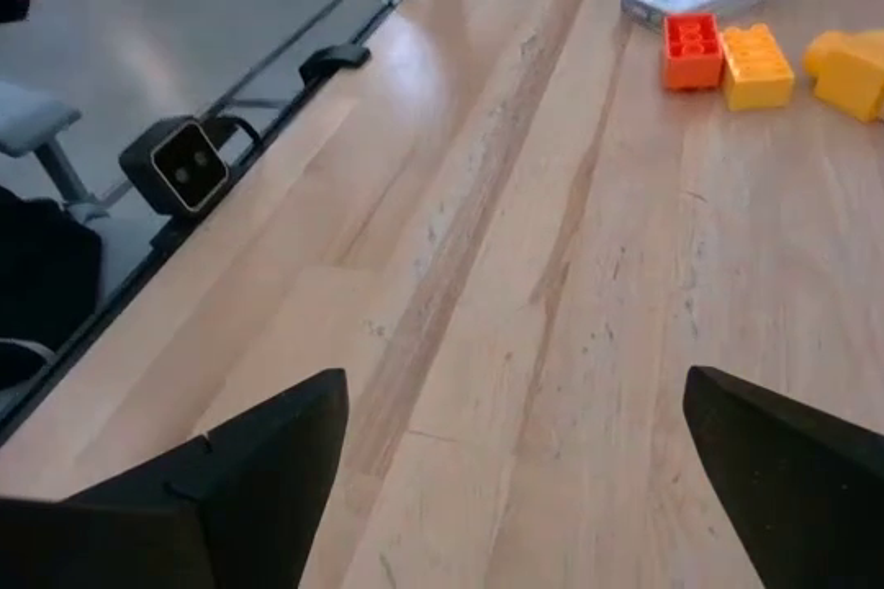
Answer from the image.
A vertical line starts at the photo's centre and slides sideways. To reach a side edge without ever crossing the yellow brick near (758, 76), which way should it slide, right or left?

Left.

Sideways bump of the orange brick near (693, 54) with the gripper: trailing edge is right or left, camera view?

Left.

